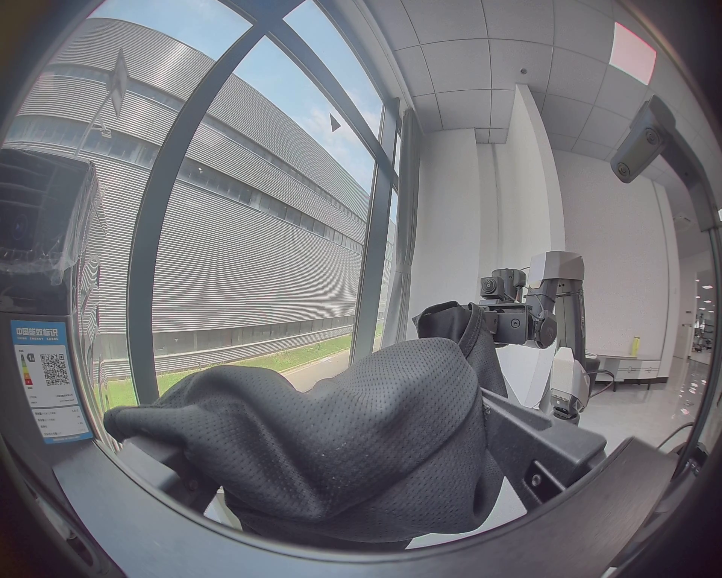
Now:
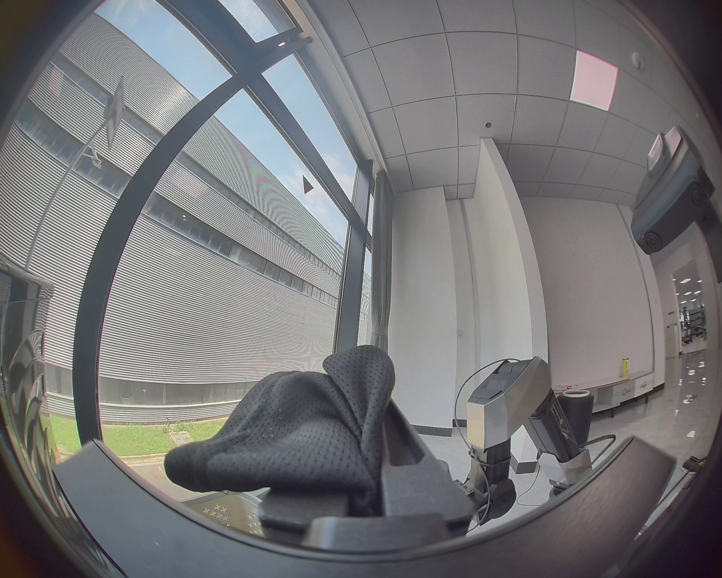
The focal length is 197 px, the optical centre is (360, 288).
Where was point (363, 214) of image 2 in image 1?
[390, 153]
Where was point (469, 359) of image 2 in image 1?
hidden
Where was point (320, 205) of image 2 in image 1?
[342, 146]
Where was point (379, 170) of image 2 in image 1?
[407, 109]
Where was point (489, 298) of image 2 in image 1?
[513, 248]
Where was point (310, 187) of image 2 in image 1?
[337, 125]
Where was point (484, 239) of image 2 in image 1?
[513, 188]
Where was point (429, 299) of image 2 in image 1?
[453, 242]
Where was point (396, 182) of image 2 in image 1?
[424, 121]
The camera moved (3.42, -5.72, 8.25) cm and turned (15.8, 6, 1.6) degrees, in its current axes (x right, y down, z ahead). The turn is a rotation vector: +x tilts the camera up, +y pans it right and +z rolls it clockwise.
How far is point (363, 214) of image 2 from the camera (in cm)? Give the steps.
Same point in image 1: (390, 153)
Lens distortion: too large to triangulate
Depth ≈ 186.7 cm
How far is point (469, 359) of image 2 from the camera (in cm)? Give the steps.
Same point in image 1: hidden, so can't triangulate
Depth ≈ 177.7 cm
